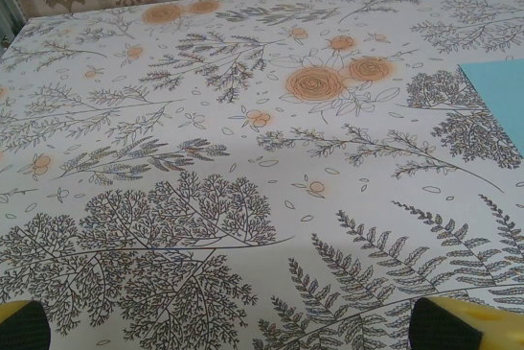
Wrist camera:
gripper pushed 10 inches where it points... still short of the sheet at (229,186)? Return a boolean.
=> False
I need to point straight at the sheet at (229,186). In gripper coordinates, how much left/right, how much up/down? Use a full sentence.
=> The sideways and vertical offset from the gripper's axis to the sheet at (229,186) is 0.1 inches right and 1.0 inches down.
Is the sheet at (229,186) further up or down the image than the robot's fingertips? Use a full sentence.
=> In the image, the sheet at (229,186) appears further up.
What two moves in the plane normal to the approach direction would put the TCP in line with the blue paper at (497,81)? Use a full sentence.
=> To center the blue paper at (497,81) on the tool axis, the gripper moves 7.1 inches right and 1.0 inches up.
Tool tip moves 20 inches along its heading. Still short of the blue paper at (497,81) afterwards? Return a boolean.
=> False
